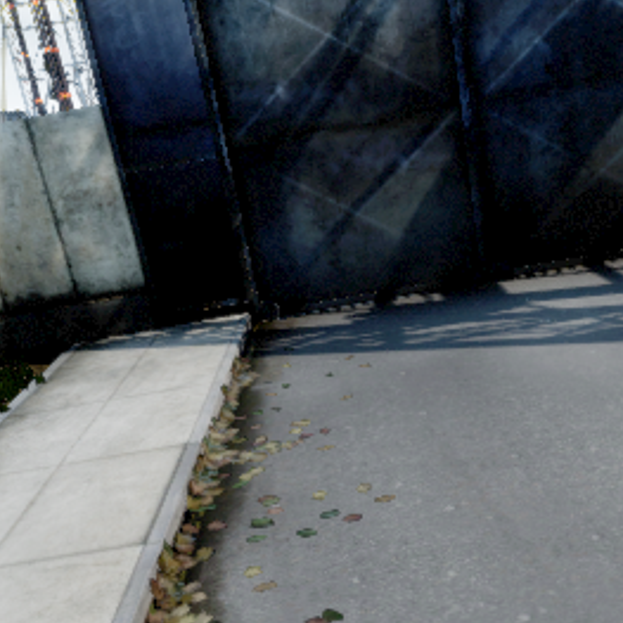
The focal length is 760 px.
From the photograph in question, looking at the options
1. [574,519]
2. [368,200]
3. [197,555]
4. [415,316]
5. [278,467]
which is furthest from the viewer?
[368,200]

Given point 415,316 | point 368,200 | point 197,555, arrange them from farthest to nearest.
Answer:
point 368,200
point 415,316
point 197,555

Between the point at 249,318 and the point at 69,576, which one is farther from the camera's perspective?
the point at 249,318

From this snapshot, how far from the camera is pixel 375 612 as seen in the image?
4841 mm

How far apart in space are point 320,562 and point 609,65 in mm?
9526

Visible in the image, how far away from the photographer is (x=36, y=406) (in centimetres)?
987

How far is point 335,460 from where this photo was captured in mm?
7133

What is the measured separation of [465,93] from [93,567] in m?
9.09

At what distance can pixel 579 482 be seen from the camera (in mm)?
5928

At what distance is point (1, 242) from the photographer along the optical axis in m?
12.5

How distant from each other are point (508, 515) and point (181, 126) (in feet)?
27.8

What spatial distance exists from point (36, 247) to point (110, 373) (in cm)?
306

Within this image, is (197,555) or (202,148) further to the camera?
(202,148)

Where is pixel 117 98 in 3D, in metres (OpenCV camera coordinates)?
(-2.95, -3.23, 11.91)

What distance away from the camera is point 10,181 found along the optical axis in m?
12.3

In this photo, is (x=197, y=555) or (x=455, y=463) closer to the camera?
(x=197, y=555)

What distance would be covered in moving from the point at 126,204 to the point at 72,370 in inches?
112

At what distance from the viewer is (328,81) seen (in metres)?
11.9

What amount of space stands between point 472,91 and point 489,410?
20.3 ft

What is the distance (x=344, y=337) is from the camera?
11.0 m

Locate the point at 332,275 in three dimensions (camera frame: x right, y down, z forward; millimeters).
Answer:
(371, -560, 12625)

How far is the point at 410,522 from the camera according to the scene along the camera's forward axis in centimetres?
582

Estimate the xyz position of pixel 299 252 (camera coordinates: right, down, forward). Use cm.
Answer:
(-18, -94, 1252)
